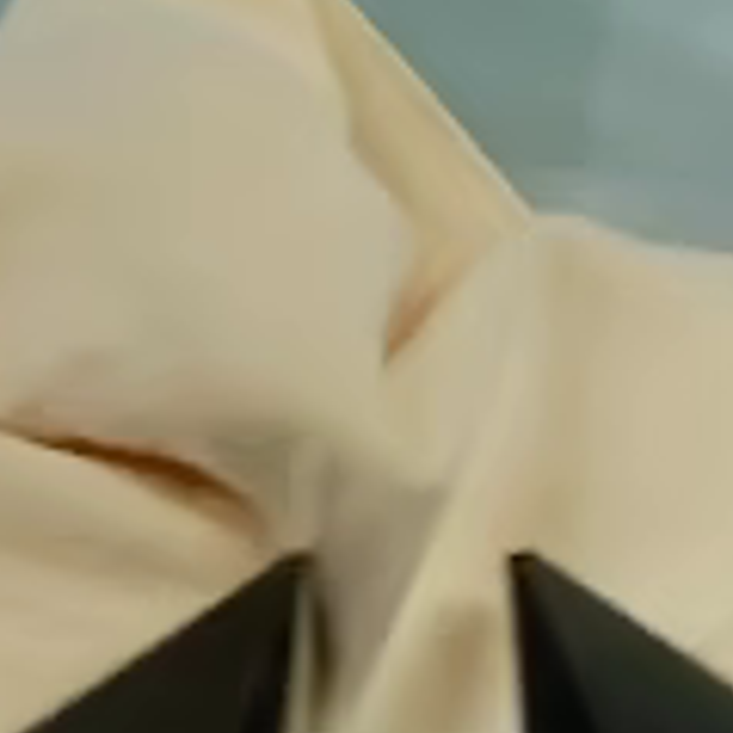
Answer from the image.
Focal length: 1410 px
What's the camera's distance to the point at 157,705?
I'd estimate 14 cm.
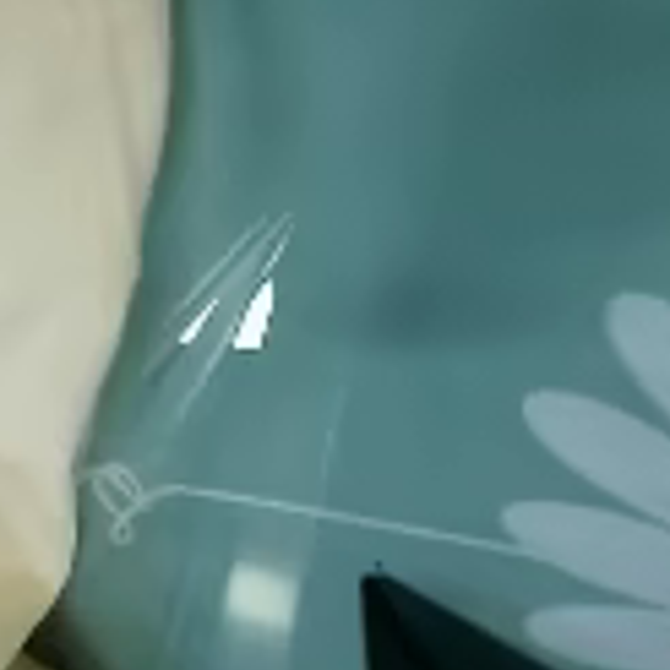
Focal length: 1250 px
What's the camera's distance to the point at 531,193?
I'd estimate 16 cm.
